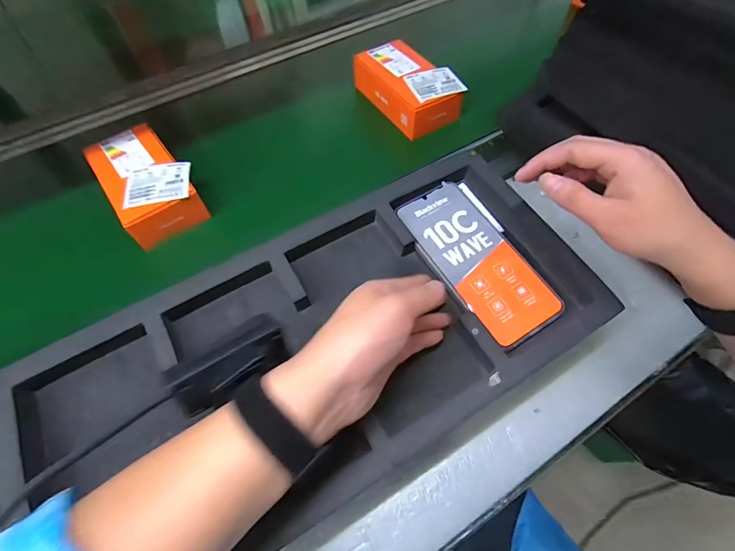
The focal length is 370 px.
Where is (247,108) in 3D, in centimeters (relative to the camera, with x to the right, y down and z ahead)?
(-24.8, -34.7, 76.5)

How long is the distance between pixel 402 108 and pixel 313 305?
0.406 m

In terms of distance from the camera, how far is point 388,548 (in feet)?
1.138

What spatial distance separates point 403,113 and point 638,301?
426 millimetres

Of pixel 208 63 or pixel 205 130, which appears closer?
pixel 205 130

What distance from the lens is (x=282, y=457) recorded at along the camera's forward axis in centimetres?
19.1

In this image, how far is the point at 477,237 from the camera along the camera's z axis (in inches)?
14.38

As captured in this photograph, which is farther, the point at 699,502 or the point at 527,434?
the point at 699,502

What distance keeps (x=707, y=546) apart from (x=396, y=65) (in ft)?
4.139

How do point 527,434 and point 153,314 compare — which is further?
point 527,434

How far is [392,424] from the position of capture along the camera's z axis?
0.916 ft

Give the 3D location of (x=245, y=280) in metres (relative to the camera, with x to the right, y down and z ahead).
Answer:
(-0.112, 0.005, 0.340)

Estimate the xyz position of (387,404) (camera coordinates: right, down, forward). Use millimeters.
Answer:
(15, 100, 287)

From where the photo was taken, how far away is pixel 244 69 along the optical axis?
29.09 inches

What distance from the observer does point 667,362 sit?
1.397ft

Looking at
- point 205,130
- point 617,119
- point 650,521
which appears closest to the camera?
point 617,119

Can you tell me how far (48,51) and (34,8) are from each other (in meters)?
0.121

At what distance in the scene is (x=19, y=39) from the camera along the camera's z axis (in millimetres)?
1060

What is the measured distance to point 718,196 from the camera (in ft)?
1.290

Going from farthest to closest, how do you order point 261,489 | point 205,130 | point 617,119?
point 205,130 → point 617,119 → point 261,489

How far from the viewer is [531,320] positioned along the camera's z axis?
32.6cm

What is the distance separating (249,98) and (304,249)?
22.19 inches

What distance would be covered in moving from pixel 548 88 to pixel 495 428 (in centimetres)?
44.5
